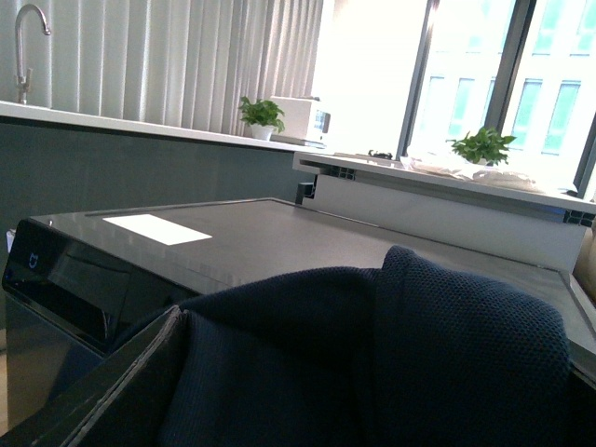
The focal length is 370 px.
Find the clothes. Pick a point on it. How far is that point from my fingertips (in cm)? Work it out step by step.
Where the fingertips would meet: pixel (327, 311), depth ≈ 10.0 cm
Clothes: pixel (419, 354), depth ≈ 7.7 cm
Ahead = object depth - fingertip depth = 7.7 - 10.0 = -2.3 cm
Right of the fingertips ≈ 1.7 cm
Down from the fingertips ≈ 0.4 cm
Straight-line distance = √(ahead² + right² + down²) = √((-2.3)² + 1.7² + 0.4²) = 2.9 cm
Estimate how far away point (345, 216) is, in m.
0.847
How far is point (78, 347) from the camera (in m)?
0.376
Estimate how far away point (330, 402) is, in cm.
9.5
